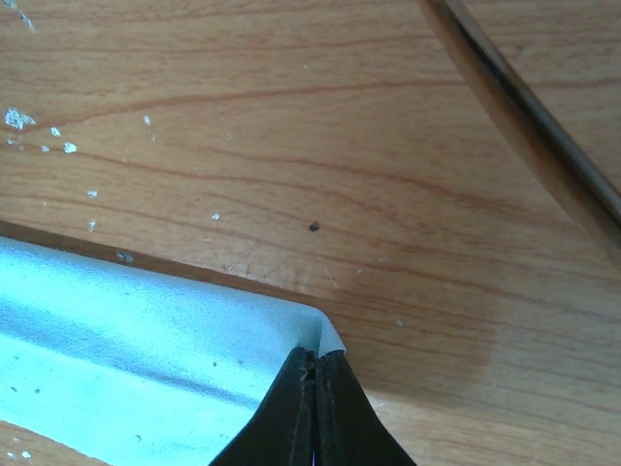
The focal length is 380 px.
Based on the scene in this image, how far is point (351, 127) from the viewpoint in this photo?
0.275 ft

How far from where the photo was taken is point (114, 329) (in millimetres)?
106

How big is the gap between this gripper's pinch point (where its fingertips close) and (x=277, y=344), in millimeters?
11

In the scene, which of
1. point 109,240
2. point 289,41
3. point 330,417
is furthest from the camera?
point 109,240

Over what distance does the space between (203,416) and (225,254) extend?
0.049m

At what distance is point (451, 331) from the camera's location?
90 millimetres

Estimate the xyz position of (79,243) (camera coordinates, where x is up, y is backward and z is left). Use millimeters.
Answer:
(-3, -105, 64)

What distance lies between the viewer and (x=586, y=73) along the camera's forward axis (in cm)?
7.3

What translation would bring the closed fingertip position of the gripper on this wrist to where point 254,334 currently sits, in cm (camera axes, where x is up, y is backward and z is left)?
(0.6, -0.3, 1.6)

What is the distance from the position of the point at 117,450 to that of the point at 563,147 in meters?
0.148

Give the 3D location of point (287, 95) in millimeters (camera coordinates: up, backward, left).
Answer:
(30, -85, 5)

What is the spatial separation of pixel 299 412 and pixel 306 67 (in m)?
0.069

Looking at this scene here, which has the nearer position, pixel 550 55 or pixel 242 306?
pixel 550 55

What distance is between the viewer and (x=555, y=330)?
0.085 metres

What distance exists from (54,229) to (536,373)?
0.428 feet

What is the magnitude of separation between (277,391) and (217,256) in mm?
41

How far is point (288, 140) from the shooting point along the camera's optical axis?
3.44 inches

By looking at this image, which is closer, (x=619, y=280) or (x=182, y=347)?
(x=619, y=280)

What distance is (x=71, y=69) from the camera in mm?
94

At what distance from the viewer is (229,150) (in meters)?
0.091

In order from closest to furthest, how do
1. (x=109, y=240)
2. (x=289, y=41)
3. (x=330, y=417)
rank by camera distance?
(x=330, y=417), (x=289, y=41), (x=109, y=240)

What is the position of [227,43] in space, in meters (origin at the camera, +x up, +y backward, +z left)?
(0.042, -0.085, 0.019)

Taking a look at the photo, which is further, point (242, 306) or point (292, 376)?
point (242, 306)

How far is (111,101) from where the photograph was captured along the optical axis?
94 millimetres

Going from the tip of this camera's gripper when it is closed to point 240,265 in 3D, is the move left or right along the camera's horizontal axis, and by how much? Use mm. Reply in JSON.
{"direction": "left", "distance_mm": 19}

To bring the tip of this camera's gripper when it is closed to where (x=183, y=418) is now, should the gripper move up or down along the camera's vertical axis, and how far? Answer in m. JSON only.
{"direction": "down", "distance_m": 0.022}
